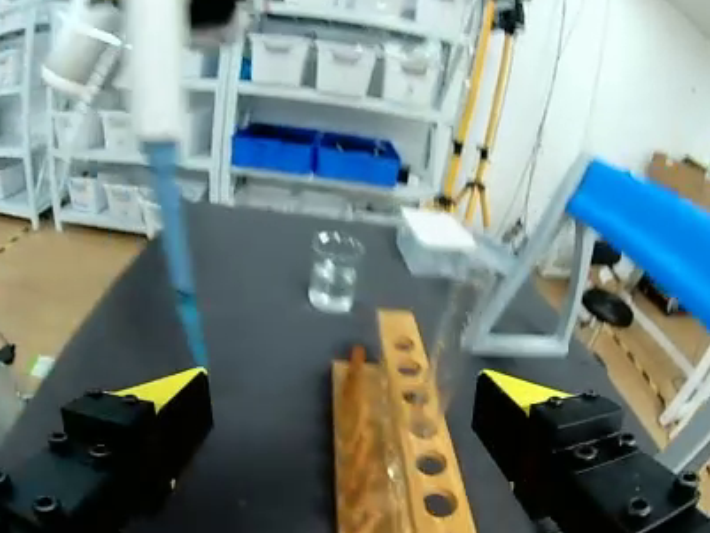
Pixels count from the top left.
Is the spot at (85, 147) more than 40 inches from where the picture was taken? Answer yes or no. Yes
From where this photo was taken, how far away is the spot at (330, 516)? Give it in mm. The spot at (330, 516) sits about 243 millimetres away.
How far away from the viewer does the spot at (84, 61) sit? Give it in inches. Roughly 9.9 inches.
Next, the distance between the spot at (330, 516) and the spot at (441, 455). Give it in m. Roughly 0.106 metres.
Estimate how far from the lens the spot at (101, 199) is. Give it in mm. That's 1916 millimetres.
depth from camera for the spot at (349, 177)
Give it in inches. It's roughly 71.1 inches from the lens.
